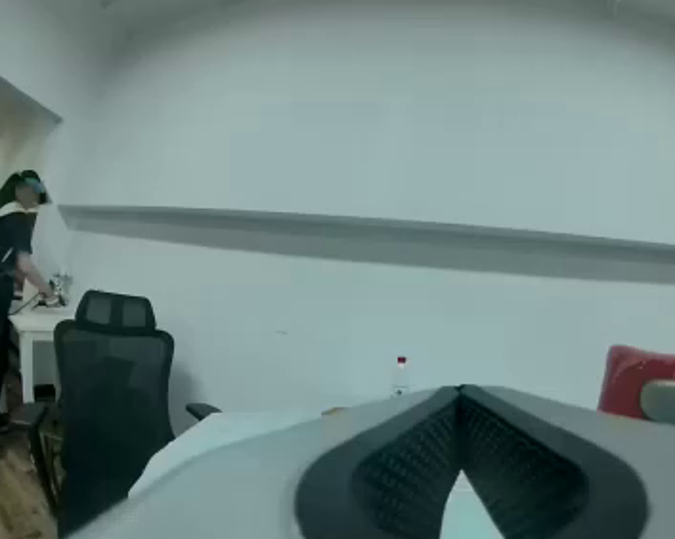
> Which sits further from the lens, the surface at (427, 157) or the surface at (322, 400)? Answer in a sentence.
Of the pair the surface at (322, 400) and the surface at (427, 157), the one farther out is the surface at (322, 400).
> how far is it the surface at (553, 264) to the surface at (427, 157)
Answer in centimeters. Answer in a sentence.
A straight line from the surface at (553, 264) to the surface at (427, 157) would be 71.6 cm long.
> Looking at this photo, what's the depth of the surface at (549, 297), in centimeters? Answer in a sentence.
The surface at (549, 297) has a depth from the camera of 96.9 cm.
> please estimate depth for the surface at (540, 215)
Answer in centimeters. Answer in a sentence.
Measured from the camera, the surface at (540, 215) is 89.0 cm away.
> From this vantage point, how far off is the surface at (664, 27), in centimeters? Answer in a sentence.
Looking through the camera, the surface at (664, 27) is about 64.2 cm away.
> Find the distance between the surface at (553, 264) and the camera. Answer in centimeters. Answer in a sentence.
The camera sees the surface at (553, 264) at a depth of 97.9 cm.
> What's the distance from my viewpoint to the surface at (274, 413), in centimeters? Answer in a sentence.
Relative to the camera, the surface at (274, 413) sits at a depth of 99.5 cm.
